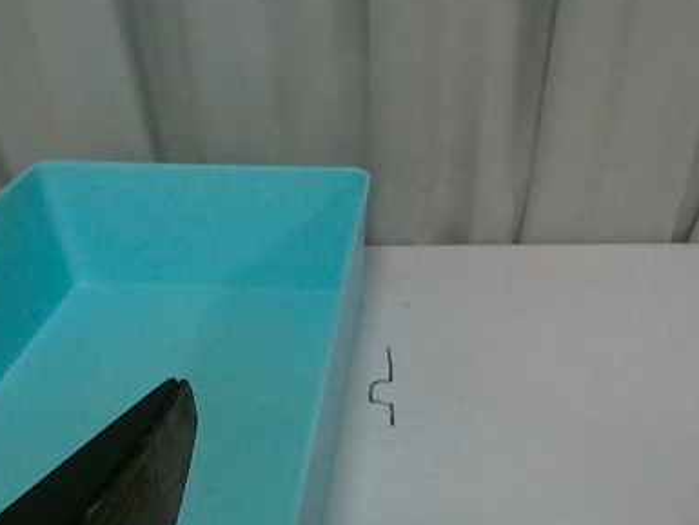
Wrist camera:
### I want the one farther from the camera, pixel (13, 208) or pixel (580, 217).
pixel (580, 217)

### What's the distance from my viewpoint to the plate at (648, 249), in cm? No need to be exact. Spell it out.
not found

### Who is nearer to the camera, pixel (11, 164) or pixel (255, 346)?
pixel (255, 346)

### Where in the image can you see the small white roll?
not in frame

### Find the table and give the pixel.
(594, 329)

